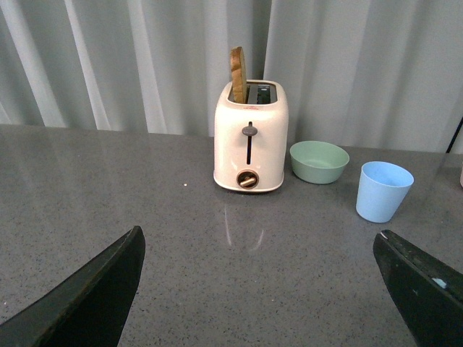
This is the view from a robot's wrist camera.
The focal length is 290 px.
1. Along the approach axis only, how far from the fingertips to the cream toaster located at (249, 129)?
Around 347 mm to go.
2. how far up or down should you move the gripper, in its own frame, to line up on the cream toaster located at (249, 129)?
Go 90 mm down.
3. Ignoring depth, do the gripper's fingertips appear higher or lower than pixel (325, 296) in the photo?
The gripper's fingertips are higher in the photo.
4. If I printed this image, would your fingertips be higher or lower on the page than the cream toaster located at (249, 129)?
In the image, the fingertips appear lower than the cream toaster located at (249, 129).
